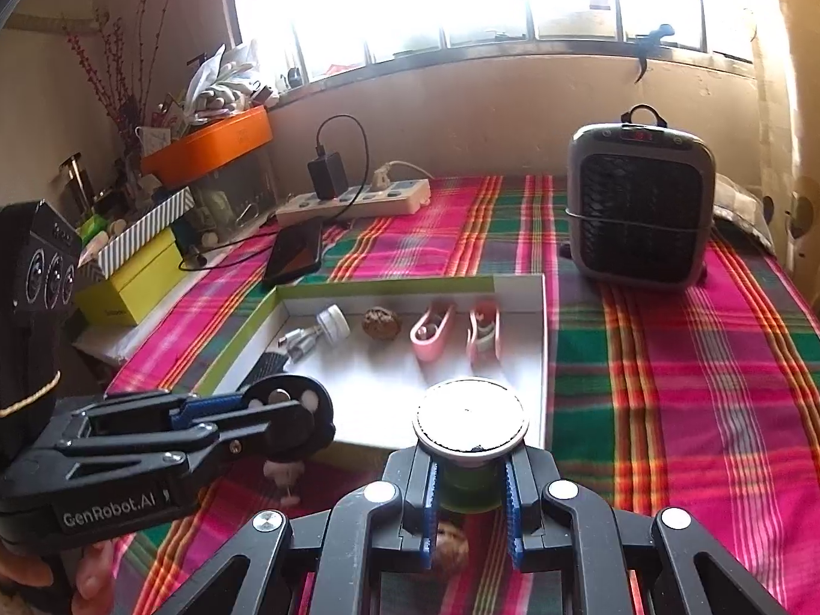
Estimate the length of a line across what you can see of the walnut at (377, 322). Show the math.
Real span ~ 2.9 cm
Edges: (364, 315), (398, 333)
Apparent span = sqrt((398 - 364)**2 + (333 - 315)**2) = 38 px
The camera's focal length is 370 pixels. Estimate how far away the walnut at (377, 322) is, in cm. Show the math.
Depth = focal length * real span / apparent span = 370 * 2.9 / 38 = 28.2 cm
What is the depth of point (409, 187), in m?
0.494
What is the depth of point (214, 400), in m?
0.141
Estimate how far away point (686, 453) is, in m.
0.175
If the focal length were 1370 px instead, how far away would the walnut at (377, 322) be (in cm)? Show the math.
Depth = focal length * real span / apparent span = 1370 * 2.9 / 38 = 104.6 cm
